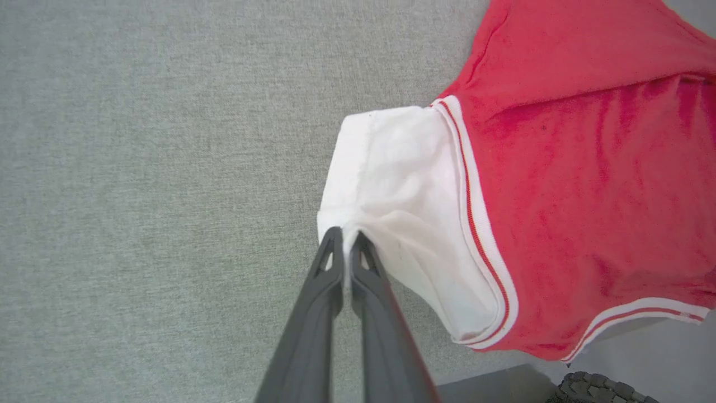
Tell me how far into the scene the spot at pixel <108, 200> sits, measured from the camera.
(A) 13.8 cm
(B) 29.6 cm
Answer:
A
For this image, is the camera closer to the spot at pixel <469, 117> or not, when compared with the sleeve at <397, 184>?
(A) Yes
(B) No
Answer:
B
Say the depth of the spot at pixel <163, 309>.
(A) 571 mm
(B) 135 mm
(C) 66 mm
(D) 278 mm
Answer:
B
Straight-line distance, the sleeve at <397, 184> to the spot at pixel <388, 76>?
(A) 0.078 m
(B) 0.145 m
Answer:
A
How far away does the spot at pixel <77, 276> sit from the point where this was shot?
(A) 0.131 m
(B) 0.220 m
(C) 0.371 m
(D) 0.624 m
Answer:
A
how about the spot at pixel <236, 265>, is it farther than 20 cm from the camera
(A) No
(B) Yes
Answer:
A
